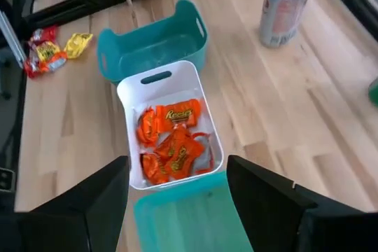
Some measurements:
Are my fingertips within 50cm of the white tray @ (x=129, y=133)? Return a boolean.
True

